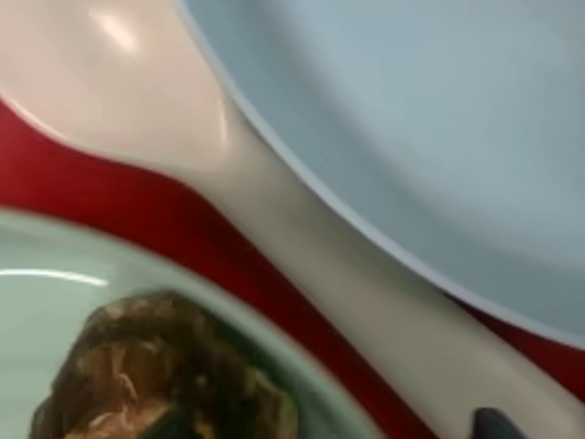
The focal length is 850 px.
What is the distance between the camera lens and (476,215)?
4.89 inches

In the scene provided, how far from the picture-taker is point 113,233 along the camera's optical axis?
0.432 feet

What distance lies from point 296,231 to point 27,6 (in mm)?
48

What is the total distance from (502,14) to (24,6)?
0.069 metres

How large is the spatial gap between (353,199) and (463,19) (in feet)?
0.116

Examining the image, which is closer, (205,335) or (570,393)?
(205,335)

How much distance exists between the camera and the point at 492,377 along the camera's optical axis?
12.6cm

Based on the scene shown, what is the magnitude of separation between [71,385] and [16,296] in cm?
2.1

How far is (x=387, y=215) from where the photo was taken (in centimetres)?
11.4

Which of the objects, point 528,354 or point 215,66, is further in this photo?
point 528,354

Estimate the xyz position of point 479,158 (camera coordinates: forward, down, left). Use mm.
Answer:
(128, -9, -29)

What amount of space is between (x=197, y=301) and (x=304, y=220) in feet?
0.062

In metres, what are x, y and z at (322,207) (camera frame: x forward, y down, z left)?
(0.119, -0.002, -0.004)

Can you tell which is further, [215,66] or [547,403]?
[547,403]

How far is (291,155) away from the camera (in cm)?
10.7

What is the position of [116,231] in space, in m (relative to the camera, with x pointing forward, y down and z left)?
(0.132, 0.001, 0.027)

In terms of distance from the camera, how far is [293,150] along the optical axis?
0.108 m

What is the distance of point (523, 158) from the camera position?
12.9 cm

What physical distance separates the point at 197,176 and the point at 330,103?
0.86 inches

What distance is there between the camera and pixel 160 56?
11.5 cm

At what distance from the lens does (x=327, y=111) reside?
11.9 cm
